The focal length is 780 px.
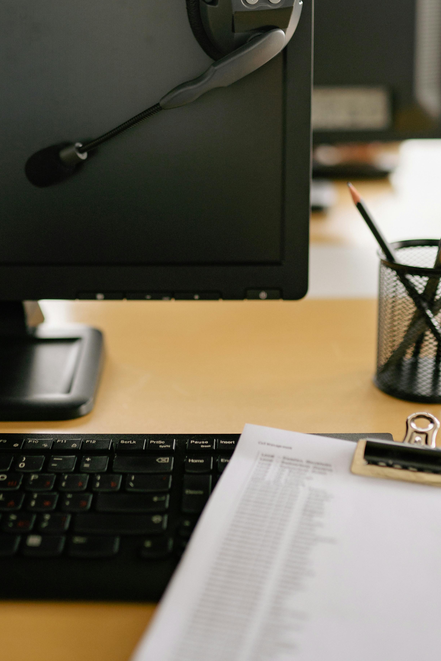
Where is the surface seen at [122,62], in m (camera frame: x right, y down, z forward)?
(-0.08, -0.22, 0.62)

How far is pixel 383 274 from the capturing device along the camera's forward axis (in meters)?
0.67

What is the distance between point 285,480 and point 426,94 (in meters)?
0.87

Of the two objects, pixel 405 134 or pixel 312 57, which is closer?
pixel 312 57

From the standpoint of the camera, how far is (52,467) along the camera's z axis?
1.67ft

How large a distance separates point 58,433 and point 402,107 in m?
0.86

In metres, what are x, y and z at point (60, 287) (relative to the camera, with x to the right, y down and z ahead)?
(-0.14, -0.04, 0.68)

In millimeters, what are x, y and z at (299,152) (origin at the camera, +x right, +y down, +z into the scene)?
(67, -151, 649)

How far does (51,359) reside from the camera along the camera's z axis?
0.71 meters

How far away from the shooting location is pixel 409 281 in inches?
25.5

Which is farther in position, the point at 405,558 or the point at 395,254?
the point at 395,254

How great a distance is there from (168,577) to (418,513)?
15 cm

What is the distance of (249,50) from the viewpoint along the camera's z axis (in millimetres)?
594

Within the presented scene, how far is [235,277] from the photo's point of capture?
0.68 meters

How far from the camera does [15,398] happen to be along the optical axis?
0.64m

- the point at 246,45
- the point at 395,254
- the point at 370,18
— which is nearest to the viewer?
the point at 246,45

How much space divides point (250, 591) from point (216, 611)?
22mm

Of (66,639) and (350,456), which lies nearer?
(66,639)

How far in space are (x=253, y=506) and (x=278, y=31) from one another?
14.3 inches

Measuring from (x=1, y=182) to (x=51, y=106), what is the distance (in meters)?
0.08

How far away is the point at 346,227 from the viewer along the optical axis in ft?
3.92

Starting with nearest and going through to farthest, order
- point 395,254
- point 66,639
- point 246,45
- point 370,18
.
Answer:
point 66,639, point 246,45, point 395,254, point 370,18

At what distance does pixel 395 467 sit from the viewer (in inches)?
19.6
